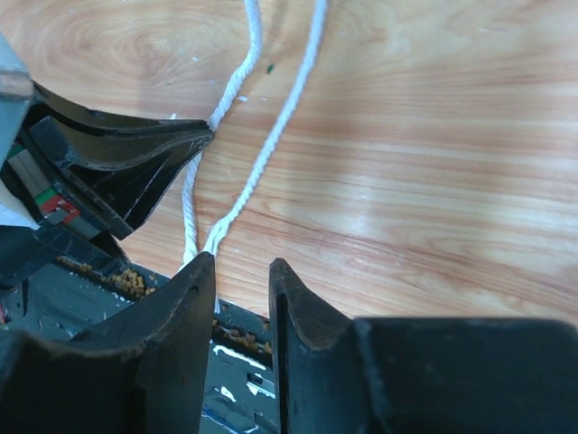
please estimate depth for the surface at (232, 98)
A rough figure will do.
About 24cm from the camera.
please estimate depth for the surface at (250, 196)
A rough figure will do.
About 24cm from the camera.
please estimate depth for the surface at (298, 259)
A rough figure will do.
About 24cm from the camera.
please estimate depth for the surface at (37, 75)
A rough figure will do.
About 34cm from the camera.
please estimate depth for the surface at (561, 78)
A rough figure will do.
About 16cm from the camera.
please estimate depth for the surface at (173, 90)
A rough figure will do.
About 26cm from the camera.
